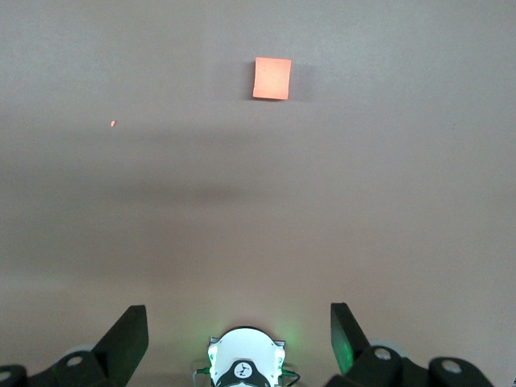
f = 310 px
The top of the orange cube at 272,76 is 5.6 centimetres above the table.
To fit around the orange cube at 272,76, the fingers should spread 5.7 centimetres.
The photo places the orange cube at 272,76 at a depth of 52.3 centimetres.
